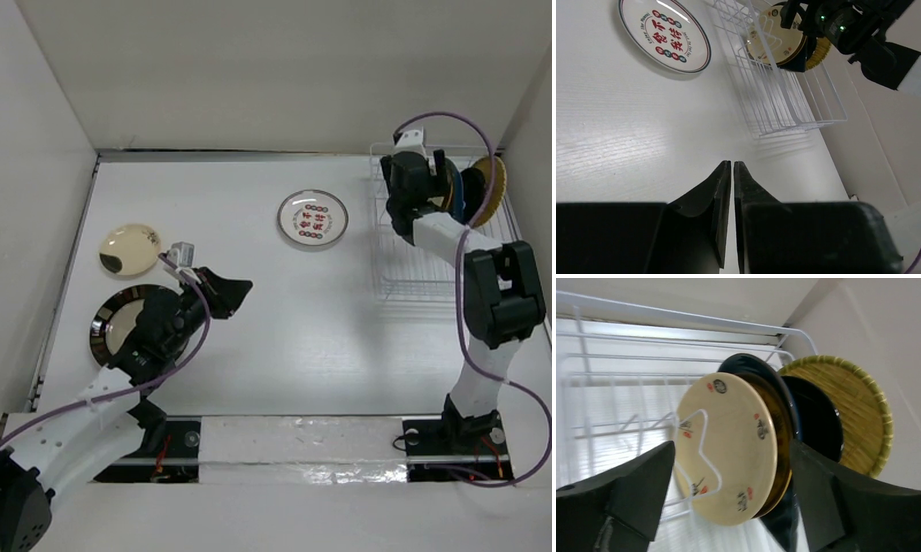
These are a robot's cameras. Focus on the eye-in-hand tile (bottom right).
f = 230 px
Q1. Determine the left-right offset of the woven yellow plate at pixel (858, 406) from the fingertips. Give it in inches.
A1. 5 inches right.

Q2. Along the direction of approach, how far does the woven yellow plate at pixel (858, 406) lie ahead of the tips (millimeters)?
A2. 81 millimeters.

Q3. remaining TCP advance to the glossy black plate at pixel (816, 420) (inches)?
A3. 3 inches.

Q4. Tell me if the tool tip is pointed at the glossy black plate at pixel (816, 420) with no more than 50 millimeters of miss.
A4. Nope.

